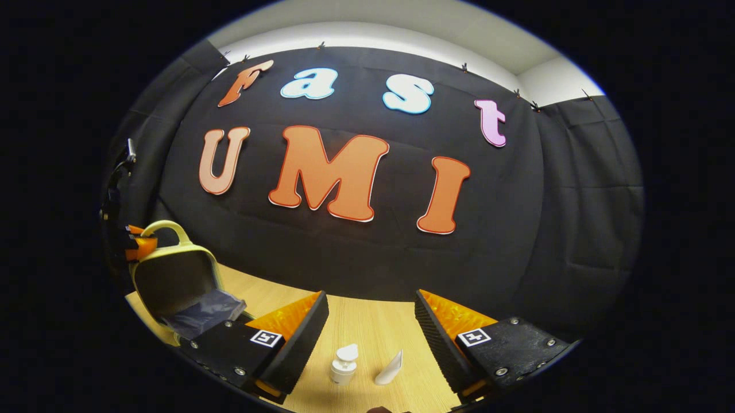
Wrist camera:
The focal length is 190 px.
Query: what is distance of the surface at (440, 100) to the camera
I need it in m.
Result: 0.552
Query: Guess how far the surface at (464, 201) is from the lens. I need it in m.
Result: 0.607
Query: Check whether the distance from the camera to the surface at (471, 170) is below 0.4 metres. (Y/N)
Result: N
Query: Find the real distance, not the image one, between the surface at (464, 201) and the surface at (440, 100). I need it in m.
Result: 0.459
Query: Between the surface at (400, 207) and the surface at (289, 216), how far is it? I need it in m.
Result: 0.363
Query: How far does the surface at (289, 216) lie from the point of view of this shot? I need it in m.
Result: 0.565
